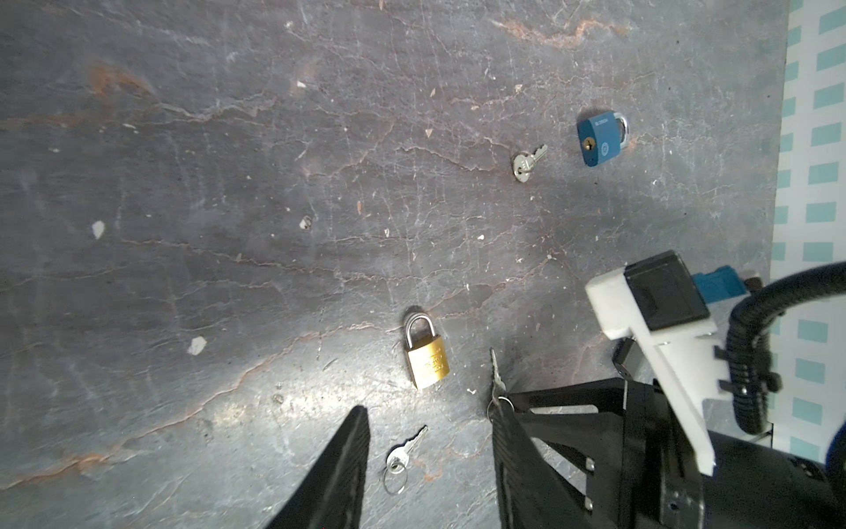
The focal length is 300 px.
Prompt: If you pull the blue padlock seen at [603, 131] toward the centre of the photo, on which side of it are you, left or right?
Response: Left.

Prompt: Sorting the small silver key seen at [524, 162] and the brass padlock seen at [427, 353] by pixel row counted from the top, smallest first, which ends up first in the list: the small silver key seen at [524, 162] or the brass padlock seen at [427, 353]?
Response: The small silver key.

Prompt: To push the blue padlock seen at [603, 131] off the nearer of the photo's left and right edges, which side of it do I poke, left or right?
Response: Left.

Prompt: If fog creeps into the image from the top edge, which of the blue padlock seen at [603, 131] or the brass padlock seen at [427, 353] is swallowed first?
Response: The blue padlock.

